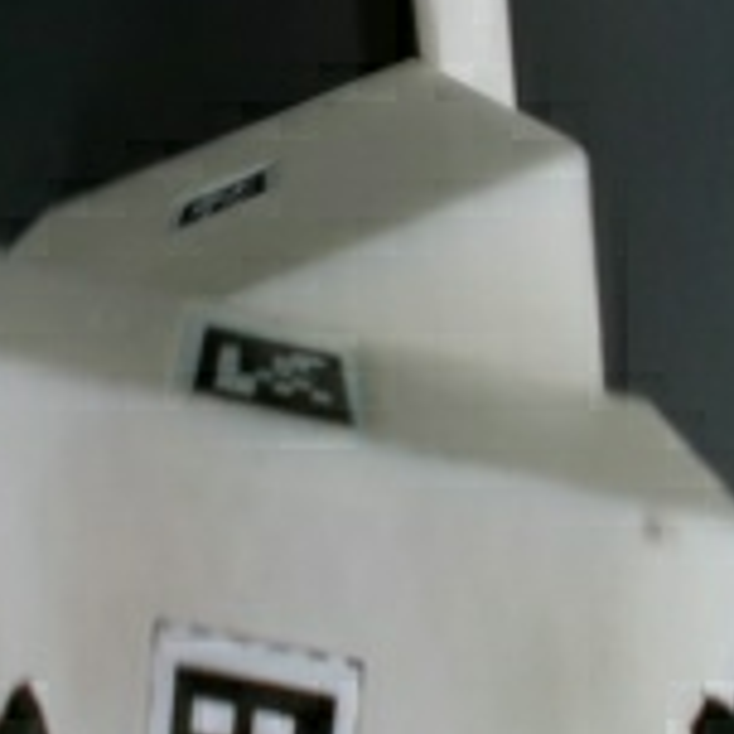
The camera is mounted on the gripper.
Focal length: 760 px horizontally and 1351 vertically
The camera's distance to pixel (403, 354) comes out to twelve centimetres.
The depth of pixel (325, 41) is twenty-four centimetres.
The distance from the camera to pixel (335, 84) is twenty-four centimetres.
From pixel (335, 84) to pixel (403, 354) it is fourteen centimetres.
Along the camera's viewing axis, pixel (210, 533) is nine centimetres out.
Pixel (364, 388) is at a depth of ten centimetres.
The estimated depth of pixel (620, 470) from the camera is ten centimetres.
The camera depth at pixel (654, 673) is ten centimetres.
